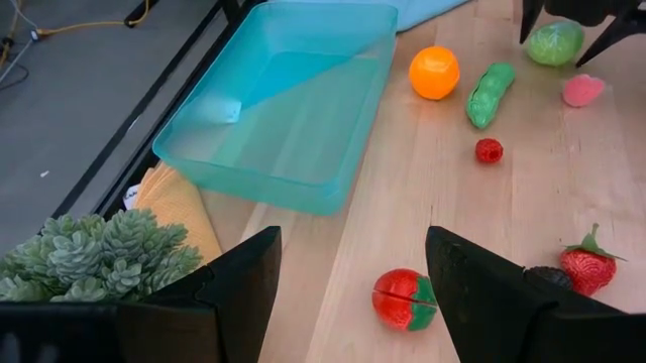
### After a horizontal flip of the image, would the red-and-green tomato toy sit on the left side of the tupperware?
yes

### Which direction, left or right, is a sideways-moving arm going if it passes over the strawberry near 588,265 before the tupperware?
left

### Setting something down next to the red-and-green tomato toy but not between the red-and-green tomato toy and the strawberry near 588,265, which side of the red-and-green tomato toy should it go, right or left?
left

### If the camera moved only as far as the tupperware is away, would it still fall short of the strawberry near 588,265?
no

